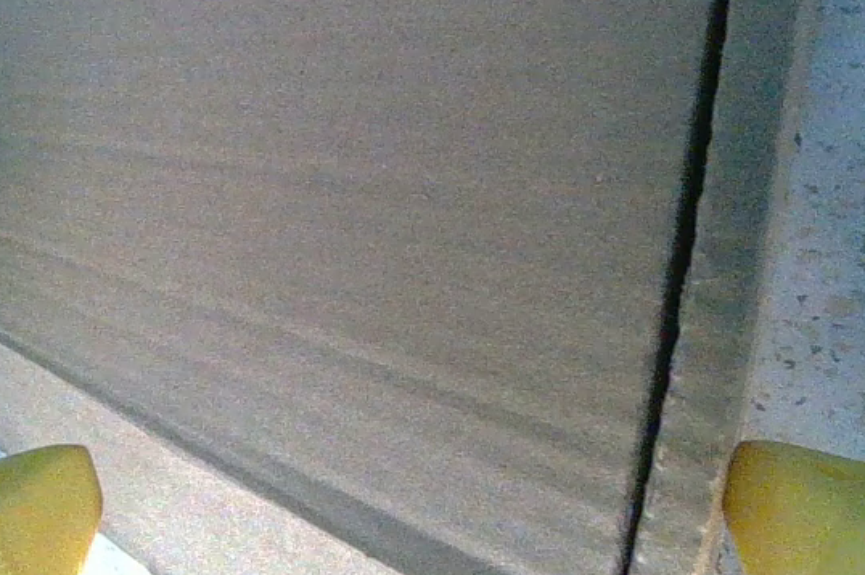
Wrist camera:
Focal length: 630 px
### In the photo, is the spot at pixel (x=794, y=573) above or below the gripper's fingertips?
below

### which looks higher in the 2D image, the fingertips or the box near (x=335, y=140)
the box near (x=335, y=140)

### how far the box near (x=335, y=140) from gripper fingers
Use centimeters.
approx. 7.6 centimetres

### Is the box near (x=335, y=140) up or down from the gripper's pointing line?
up

